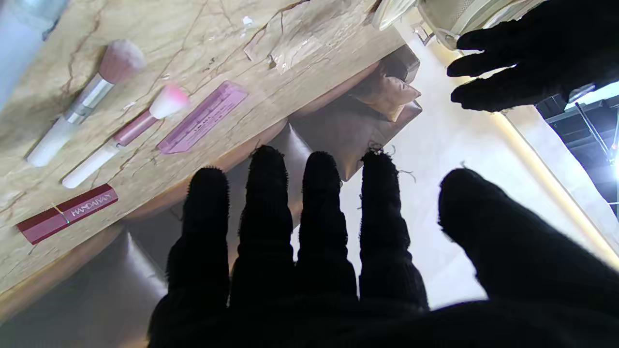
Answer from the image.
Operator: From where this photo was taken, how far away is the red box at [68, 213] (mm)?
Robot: Roughly 276 millimeters.
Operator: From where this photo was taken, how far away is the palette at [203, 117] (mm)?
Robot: Roughly 298 millimeters.
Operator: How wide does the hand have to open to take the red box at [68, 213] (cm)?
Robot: Approximately 2.4 centimeters.
